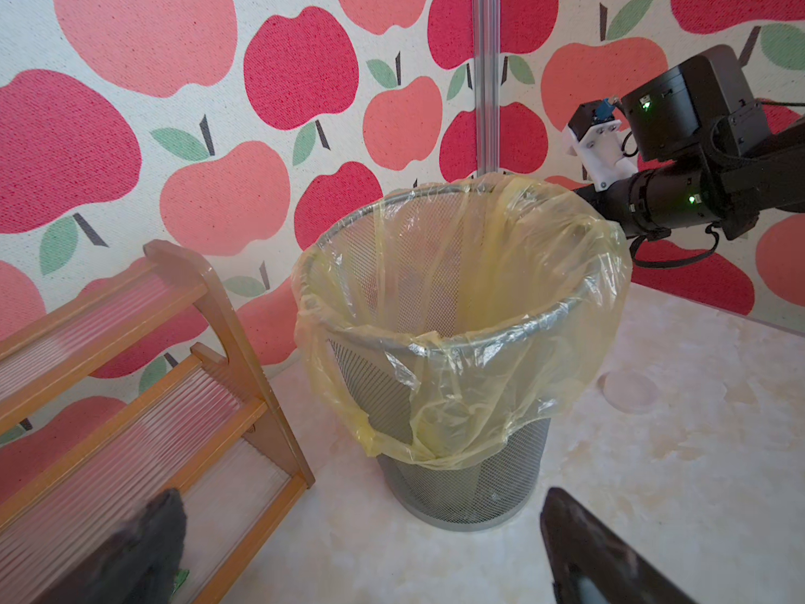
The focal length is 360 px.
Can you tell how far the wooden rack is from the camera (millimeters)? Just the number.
286
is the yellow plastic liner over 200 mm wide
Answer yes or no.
Yes
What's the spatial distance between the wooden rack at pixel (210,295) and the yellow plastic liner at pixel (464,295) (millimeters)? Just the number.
278
